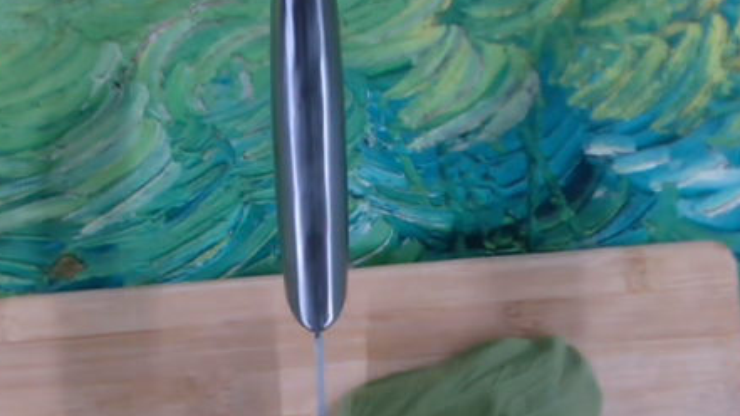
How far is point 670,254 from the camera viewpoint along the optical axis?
312 mm

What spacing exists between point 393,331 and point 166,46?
0.515ft

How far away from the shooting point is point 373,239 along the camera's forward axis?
0.32 meters

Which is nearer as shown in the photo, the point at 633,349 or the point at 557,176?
the point at 633,349

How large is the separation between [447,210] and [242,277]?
9.2 centimetres

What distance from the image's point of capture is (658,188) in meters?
0.33

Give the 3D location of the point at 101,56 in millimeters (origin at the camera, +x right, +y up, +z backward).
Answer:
(-116, 66, -327)

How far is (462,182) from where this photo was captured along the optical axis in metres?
0.33

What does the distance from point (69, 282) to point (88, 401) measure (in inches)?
2.06

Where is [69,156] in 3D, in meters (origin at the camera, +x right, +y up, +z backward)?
(-0.128, 0.022, -0.320)

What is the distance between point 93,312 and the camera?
0.29m

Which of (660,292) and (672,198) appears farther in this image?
(672,198)

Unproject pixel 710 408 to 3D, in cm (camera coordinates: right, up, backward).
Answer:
(13.4, -7.9, -30.4)

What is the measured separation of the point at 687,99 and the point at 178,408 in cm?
25.1

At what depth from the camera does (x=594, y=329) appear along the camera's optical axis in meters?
0.30

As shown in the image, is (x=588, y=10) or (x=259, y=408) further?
(x=588, y=10)

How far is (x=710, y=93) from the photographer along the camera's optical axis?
0.34 m

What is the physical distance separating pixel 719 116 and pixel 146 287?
254 mm

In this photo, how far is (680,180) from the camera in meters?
0.34

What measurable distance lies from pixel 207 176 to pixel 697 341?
0.692 feet

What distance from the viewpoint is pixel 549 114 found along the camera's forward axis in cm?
33.5
